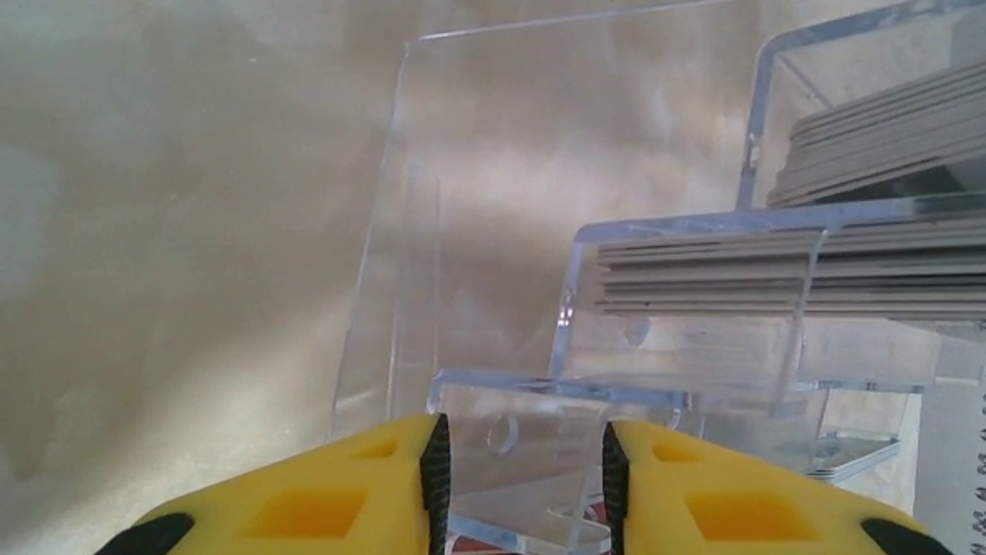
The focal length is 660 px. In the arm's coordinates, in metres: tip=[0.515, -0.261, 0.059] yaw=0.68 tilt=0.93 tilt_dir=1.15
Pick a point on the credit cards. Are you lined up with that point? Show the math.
Credit cards: pixel (930, 281)
Where the gripper would land, going straight down: (507, 443)
Error right in the picture ≈ 0.005 m
Error up in the picture ≈ 0.029 m
Picture right, in the arm's axes = (cos(yaw), sin(yaw)) = (cos(0.68), sin(0.68)) = (0.778, 0.629)
Picture up, in the arm's axes = (-sin(yaw), cos(yaw)) = (-0.629, 0.778)
Move = error right * picture right + error up * picture up = 0.005 * (0.778, 0.629) + 0.029 * (-0.629, 0.778) = (-0.014, 0.026) m
Goal = tip + move = (0.515, -0.261) + (-0.014, 0.026) = (0.501, -0.235) m
Distance to move = sqrt((-0.014)^2 + 0.026^2) = 0.030 m
Lined up (within 0.02 m)? 0.030 >= 0.02, so no
